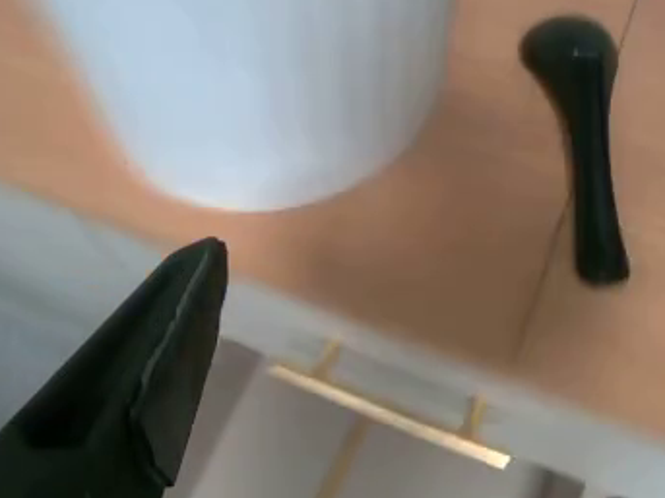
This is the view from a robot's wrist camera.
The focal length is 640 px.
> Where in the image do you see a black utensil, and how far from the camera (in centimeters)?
[582, 159], 27.0 centimeters
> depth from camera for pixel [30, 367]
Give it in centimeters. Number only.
106.4
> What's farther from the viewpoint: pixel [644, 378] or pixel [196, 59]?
pixel [644, 378]
